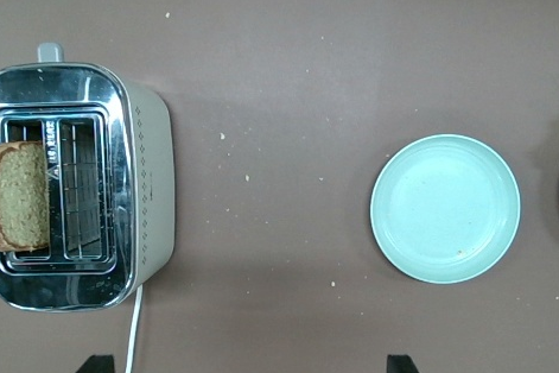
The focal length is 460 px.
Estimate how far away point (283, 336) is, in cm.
64.6
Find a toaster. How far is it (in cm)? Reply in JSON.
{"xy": [141, 185], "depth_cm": 47.5}
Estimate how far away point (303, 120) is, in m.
0.62
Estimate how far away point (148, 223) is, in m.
0.50
